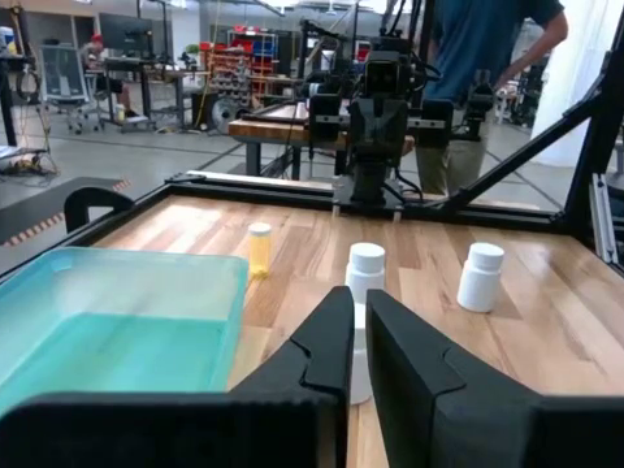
If an object sitting exactly at the photo's centre swapped places with the white bottle near column 481, row 268, which way would the white bottle near column 481, row 268 move, left or right? left
A bar sliding in from the left side of the image would reach which one last, the white bottle near column 481, row 268 or the small yellowish bottle near column 259, row 229? the white bottle
